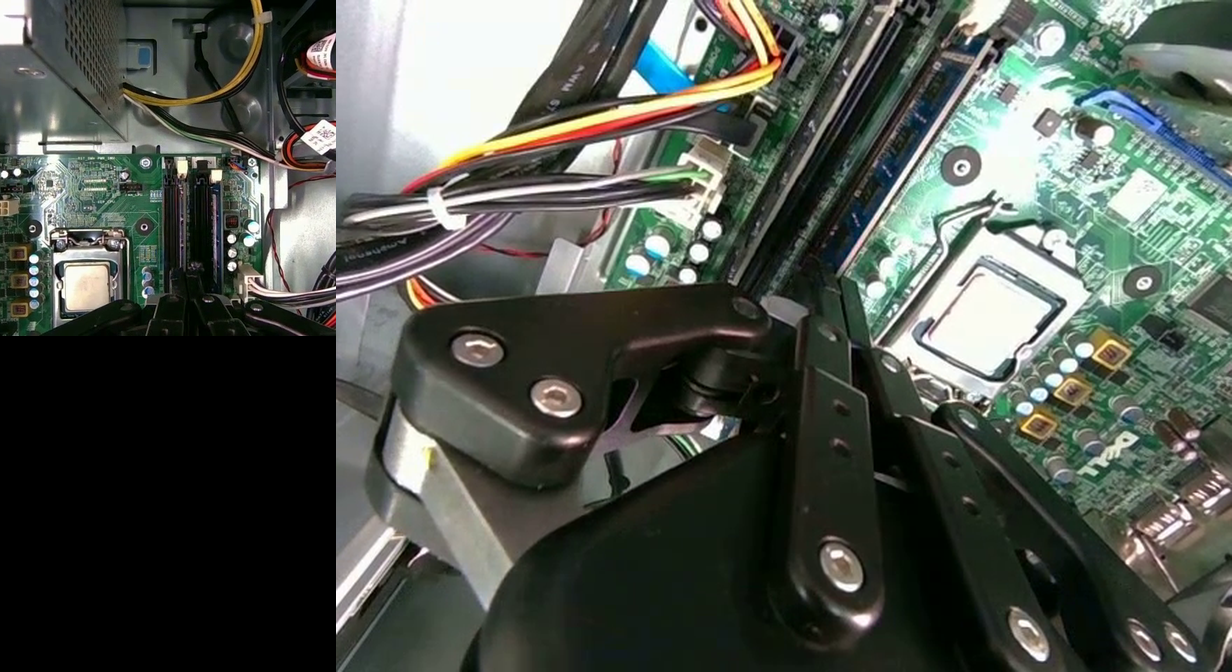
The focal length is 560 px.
Input: Depth reading at pixel <1115, 398>?
1) 110mm
2) 204mm
Output: 2)
Input: From the camera's viewpoint, is the blue strip located at <917, 140> closer in than pixel <1081, 532>?
1) No
2) Yes
Output: 1)
Input: What is the Euclidean distance between pixel <613, 559> and the blue strip located at <917, 140>?
1) 129mm
2) 264mm
Output: 1)
